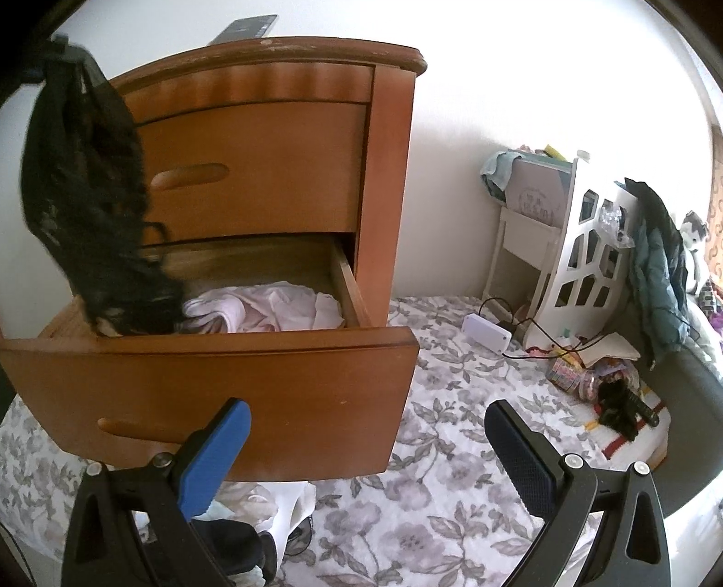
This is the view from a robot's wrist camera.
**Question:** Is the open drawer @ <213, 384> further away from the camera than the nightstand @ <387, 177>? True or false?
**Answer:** false

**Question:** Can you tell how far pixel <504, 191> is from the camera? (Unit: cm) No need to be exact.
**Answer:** Roughly 66 centimetres.

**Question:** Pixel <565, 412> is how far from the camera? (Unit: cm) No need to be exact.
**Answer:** 41 centimetres, roughly.

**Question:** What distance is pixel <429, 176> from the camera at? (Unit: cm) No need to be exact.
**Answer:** About 66 centimetres from the camera.

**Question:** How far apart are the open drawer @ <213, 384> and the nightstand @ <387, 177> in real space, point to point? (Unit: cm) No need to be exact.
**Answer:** My estimate is 25 centimetres.

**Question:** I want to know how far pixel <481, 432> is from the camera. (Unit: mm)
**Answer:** 381 millimetres from the camera.

